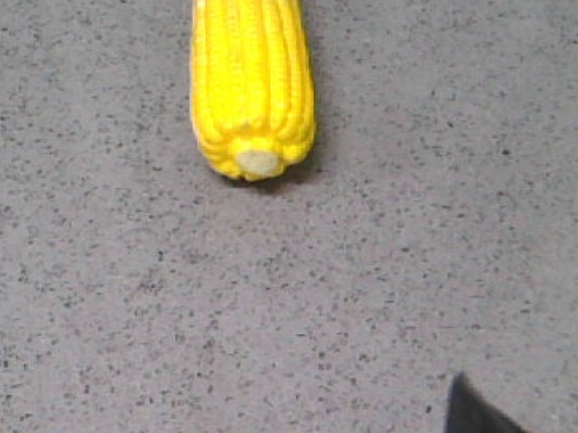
From this vantage point, how far off is point (128,416)?
A: 12.4 centimetres B: 26.9 centimetres
=> B: 26.9 centimetres
Which sits in front relative to the camera, point (349,352) or point (94,66)?
A: point (349,352) B: point (94,66)
=> A: point (349,352)
Length of the straight line joining point (440,21) and point (94,66)?
A: 17.6 centimetres B: 9.8 centimetres
=> A: 17.6 centimetres
Is point (298,373) nearer to the camera than point (440,21), or the other way round?
A: point (298,373) B: point (440,21)
=> A: point (298,373)
What distance separates point (284,421) from the camera?
A: 27.3 centimetres B: 17.6 centimetres
=> A: 27.3 centimetres
Looking at this photo, what's the depth of point (327,398)?
A: 15.7 centimetres B: 8.8 centimetres C: 4.9 centimetres D: 28.0 centimetres
=> D: 28.0 centimetres
What's the distance between point (284,421) and point (349,352)?
A: 5.4 centimetres B: 3.7 centimetres
=> B: 3.7 centimetres
